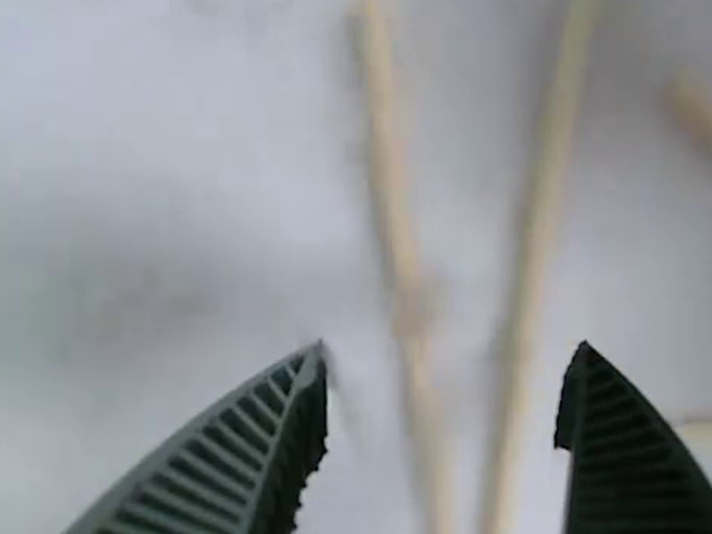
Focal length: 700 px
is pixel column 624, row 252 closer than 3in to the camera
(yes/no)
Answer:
no
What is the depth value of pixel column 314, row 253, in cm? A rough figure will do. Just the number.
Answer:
13
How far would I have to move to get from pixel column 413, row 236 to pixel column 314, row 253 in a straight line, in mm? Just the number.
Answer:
19
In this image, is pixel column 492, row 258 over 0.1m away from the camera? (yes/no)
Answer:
yes
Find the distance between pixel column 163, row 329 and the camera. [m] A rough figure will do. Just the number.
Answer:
0.14
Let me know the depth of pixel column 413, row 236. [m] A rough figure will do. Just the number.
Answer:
0.13
